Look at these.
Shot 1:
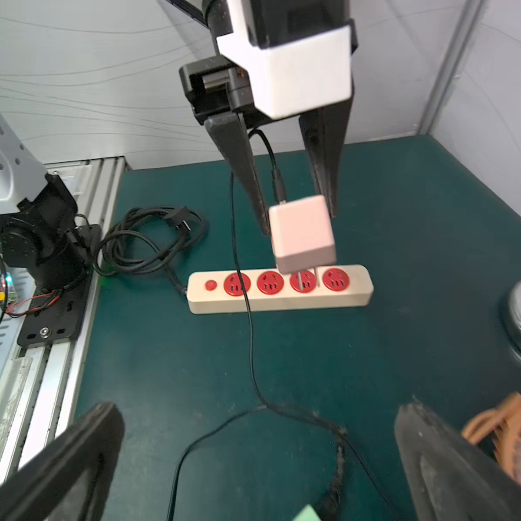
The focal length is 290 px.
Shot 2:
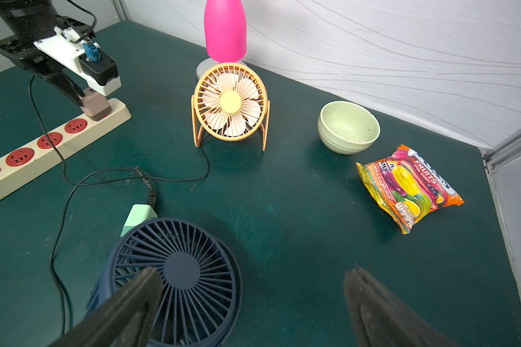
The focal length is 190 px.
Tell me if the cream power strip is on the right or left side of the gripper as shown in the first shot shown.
Right.

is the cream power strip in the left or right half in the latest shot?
Left.

